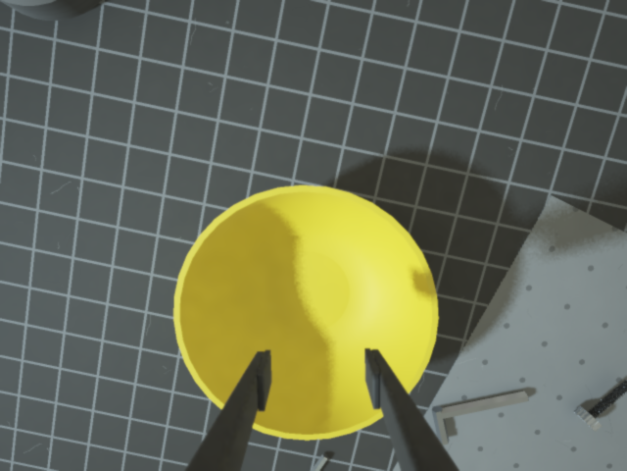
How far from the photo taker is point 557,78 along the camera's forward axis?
0.209 m

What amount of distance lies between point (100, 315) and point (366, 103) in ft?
0.723

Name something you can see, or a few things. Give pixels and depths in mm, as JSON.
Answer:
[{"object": "hex key", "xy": [471, 408], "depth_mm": 231}, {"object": "bolt", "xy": [602, 406], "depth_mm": 227}, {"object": "bowl", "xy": [305, 306], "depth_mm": 227}]

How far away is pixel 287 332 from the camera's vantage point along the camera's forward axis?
0.229 metres

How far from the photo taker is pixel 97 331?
237mm

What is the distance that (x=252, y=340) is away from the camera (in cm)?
22.2

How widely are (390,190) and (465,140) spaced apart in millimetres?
54

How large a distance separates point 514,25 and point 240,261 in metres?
0.213

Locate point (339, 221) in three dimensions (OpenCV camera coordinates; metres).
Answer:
(0.015, -0.008, 0.205)

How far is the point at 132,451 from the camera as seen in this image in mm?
248

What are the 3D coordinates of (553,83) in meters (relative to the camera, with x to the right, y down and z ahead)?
(0.142, -0.090, 0.209)

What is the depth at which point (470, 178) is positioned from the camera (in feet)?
0.715

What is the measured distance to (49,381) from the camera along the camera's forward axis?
0.243 meters

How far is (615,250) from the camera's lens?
22.1 centimetres

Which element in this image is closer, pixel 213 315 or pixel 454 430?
pixel 213 315

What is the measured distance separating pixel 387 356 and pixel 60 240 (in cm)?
21.9
